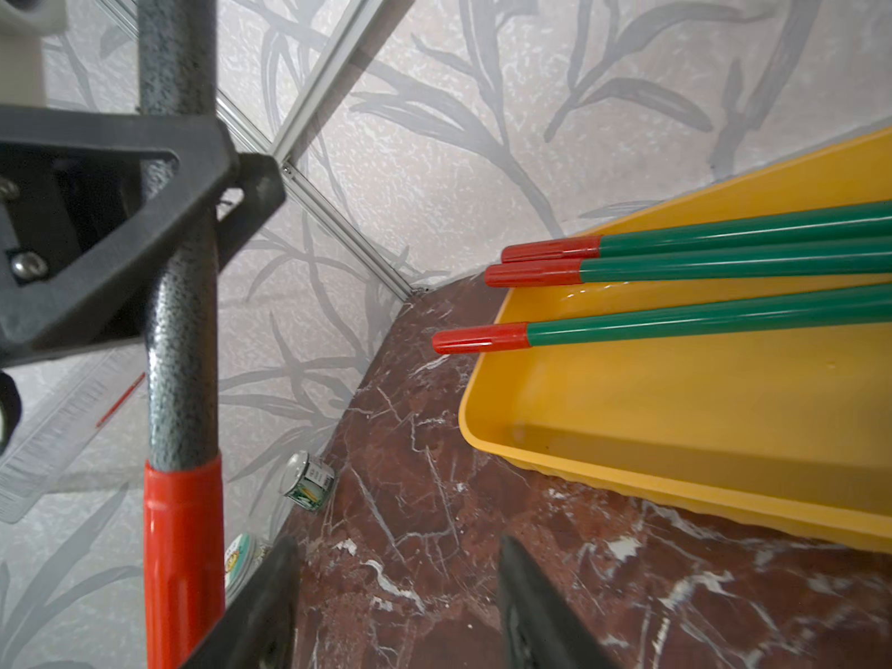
How far forward of the tool tip is the red grip located at (182, 495), along the tool axis? (Unit: millimeters)
=> 26 mm
Does the end effector need a leftward or rightward shift to align with the red grip located at (182, 495)?
=> left
